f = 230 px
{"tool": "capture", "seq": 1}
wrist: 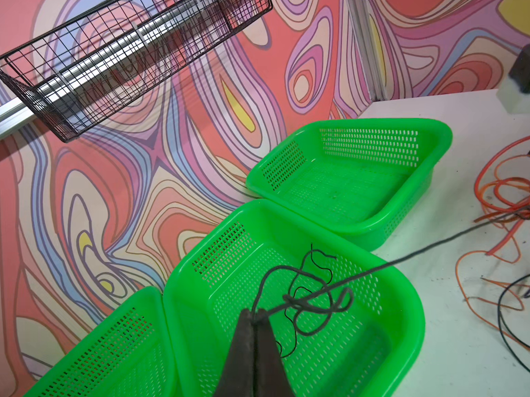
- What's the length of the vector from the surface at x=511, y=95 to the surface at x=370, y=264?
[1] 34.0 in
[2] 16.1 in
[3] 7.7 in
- [3] 7.7 in
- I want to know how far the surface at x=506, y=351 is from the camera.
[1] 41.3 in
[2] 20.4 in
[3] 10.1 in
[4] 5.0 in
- [3] 10.1 in
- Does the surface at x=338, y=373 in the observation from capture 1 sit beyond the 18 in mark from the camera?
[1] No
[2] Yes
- [1] No
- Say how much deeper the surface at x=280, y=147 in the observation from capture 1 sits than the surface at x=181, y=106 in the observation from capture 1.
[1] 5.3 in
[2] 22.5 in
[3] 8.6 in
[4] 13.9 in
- [1] 5.3 in
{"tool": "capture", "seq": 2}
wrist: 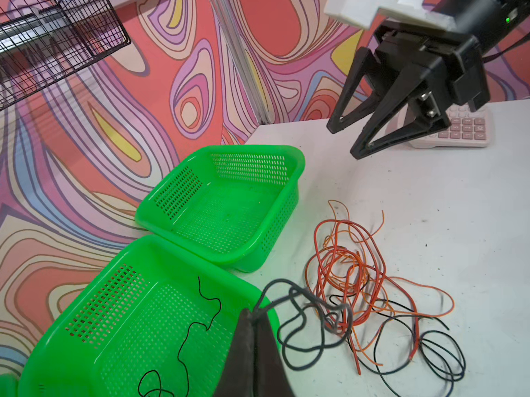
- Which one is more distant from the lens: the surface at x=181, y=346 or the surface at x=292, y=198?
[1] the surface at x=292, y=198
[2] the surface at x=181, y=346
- [1] the surface at x=292, y=198
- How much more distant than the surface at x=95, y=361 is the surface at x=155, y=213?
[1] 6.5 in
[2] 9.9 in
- [1] 6.5 in
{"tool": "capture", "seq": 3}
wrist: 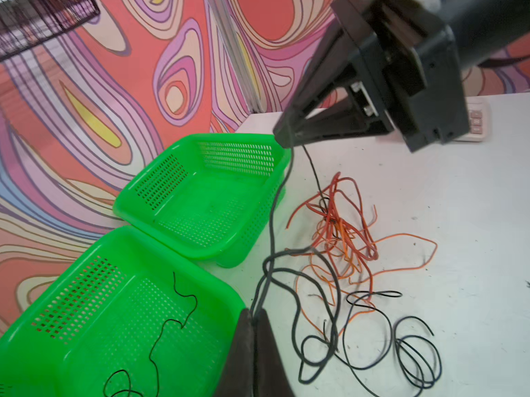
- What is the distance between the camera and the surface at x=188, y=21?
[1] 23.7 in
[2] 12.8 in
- [1] 23.7 in
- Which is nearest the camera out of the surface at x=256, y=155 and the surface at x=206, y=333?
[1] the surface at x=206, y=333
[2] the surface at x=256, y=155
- [1] the surface at x=206, y=333
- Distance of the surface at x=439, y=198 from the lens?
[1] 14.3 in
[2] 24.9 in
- [1] 14.3 in
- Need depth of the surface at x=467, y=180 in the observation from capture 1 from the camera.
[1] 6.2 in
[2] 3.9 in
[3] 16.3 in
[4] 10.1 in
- [3] 16.3 in
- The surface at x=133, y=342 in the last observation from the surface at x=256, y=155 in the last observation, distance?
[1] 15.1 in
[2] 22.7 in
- [1] 15.1 in
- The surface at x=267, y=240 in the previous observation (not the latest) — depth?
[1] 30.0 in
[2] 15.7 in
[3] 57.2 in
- [2] 15.7 in
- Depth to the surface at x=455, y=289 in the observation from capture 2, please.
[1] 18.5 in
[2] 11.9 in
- [2] 11.9 in
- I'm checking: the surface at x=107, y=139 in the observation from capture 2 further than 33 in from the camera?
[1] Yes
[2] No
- [2] No
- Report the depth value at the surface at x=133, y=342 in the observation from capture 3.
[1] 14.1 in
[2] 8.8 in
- [1] 14.1 in
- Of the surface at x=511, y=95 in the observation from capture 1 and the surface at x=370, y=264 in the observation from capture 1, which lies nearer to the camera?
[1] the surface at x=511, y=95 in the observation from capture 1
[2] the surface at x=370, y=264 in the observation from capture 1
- [1] the surface at x=511, y=95 in the observation from capture 1
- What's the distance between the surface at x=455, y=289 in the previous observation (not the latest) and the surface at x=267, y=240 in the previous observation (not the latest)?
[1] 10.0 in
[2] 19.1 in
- [1] 10.0 in
